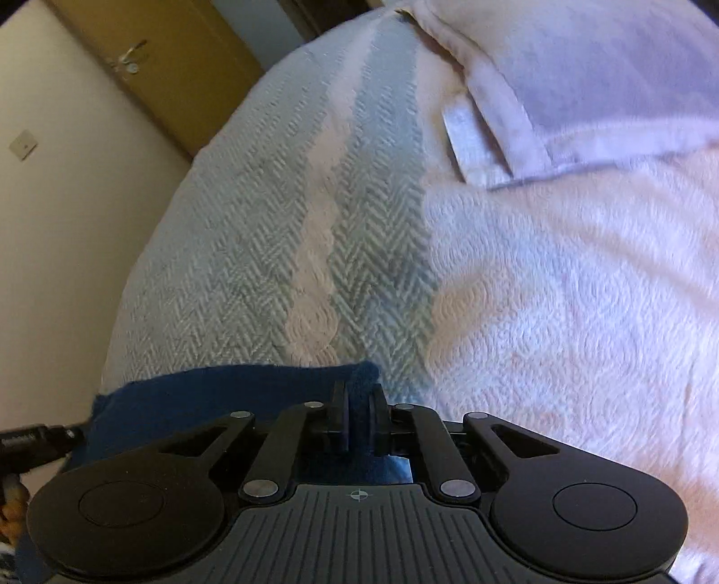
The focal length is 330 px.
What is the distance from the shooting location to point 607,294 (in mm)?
133

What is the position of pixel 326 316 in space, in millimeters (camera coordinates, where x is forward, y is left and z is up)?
(202, 16, -2)

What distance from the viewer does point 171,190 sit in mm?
1249

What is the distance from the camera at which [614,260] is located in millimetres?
138

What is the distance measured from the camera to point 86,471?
0.050 meters

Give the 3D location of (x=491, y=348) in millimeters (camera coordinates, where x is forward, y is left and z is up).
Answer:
(149, -66, -17)

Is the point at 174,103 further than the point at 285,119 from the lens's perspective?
Yes

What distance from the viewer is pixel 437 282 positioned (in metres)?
0.178

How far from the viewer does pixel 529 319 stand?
14.7cm

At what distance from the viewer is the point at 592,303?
13.5 cm

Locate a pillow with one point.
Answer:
(607, 77)

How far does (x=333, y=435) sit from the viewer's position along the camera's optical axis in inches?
3.56

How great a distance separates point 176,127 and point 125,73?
376 millimetres

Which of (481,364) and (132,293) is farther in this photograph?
(132,293)

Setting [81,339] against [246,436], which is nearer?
[246,436]

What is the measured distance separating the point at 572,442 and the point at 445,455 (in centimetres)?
8.9

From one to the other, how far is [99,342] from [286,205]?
3.657 feet

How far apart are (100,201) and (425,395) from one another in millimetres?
1348
